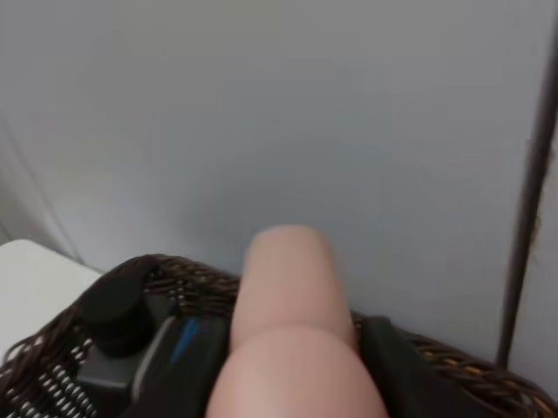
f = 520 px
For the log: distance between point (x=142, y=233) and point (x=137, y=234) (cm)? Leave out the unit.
0.9

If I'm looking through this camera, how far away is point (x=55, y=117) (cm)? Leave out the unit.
45.3

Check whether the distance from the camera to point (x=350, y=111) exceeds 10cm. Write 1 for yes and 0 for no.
1

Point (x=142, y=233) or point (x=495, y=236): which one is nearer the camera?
point (x=495, y=236)

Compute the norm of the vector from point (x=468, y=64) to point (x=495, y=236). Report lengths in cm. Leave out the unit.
10.6

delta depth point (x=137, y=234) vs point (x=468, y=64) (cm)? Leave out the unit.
27.9

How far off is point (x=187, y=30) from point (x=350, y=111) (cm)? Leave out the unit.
10.8

